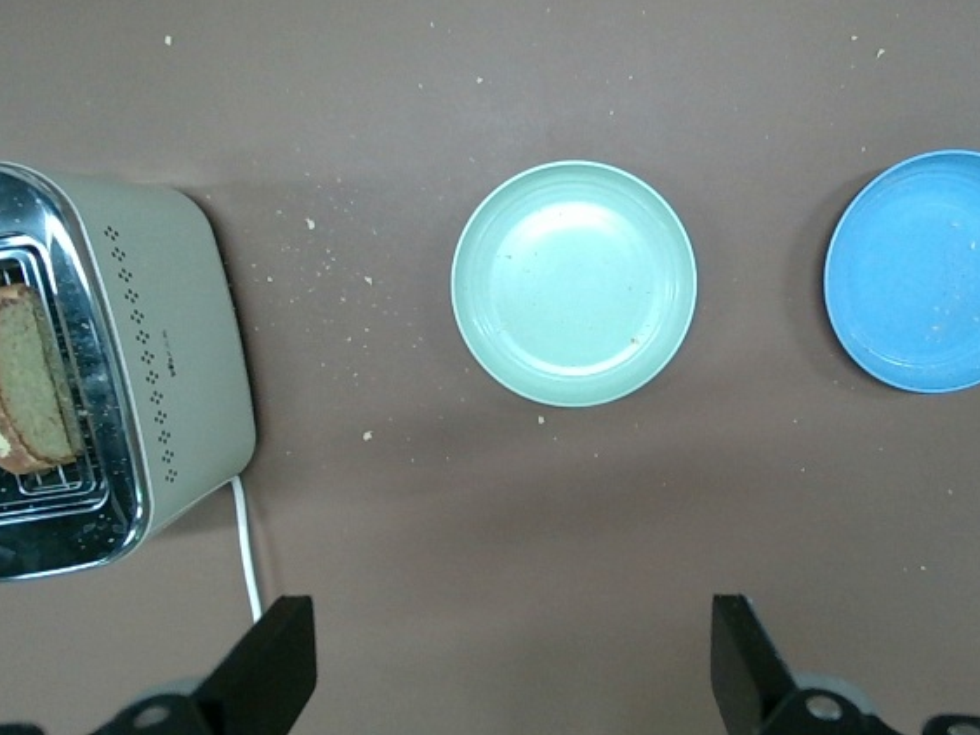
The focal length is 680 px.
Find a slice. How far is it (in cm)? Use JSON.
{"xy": [33, 391], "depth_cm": 37.2}
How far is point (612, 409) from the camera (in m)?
0.58
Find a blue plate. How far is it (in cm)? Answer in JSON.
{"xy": [944, 259], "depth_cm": 55.8}
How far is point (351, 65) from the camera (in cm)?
53.5
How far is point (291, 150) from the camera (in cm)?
54.5
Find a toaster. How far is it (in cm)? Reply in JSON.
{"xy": [122, 264], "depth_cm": 41.3}
